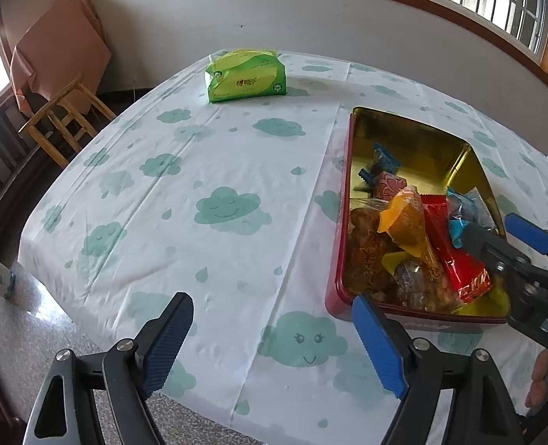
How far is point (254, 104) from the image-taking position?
0.353 meters

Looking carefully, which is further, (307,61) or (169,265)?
(307,61)

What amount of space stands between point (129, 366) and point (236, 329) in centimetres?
12.2

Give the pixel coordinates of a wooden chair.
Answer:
(60,120)

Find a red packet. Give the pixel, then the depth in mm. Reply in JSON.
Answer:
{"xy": [453, 255], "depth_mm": 158}

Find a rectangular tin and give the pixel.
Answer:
[356,150]

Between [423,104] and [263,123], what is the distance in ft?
1.125

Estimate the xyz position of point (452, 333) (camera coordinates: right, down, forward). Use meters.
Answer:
(0.164, 0.099, 0.156)

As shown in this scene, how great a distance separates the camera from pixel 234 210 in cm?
23.7

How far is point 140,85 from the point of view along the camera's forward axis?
1555 mm

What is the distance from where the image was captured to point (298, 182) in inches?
10.01

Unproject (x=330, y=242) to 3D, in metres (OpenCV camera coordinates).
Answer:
(0.051, 0.018, 0.214)

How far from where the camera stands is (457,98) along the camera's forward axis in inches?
33.00

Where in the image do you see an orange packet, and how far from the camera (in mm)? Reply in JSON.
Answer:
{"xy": [406, 216], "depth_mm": 146}

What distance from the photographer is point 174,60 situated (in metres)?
1.297

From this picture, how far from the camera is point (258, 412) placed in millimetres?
135

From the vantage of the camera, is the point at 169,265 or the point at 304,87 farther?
the point at 304,87

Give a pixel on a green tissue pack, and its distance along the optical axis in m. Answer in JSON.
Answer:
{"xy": [244, 74], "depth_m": 0.336}

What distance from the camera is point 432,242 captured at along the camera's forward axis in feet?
0.579

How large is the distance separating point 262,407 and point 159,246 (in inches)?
6.81

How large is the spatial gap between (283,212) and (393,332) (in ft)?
0.554

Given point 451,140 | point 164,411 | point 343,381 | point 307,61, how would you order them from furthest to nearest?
point 164,411, point 307,61, point 451,140, point 343,381
